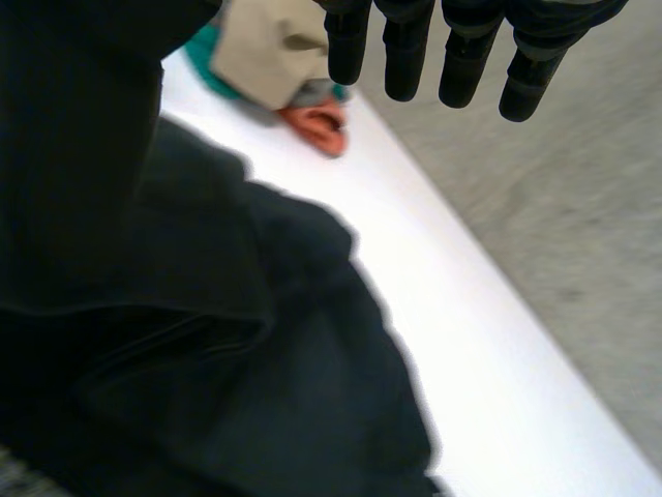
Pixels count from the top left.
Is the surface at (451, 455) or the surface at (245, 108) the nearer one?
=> surface at (451, 455)
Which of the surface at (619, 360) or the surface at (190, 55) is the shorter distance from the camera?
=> surface at (190, 55)
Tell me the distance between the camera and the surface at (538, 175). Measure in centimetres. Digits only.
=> 68.0
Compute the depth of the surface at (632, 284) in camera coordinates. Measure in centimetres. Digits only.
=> 61.5
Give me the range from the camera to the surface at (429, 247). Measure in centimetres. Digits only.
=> 59.0
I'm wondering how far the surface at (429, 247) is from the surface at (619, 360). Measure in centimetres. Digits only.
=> 36.1
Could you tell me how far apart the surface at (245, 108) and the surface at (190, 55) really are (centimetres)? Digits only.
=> 8.6
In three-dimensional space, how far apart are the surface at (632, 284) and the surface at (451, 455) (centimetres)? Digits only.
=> 46.1
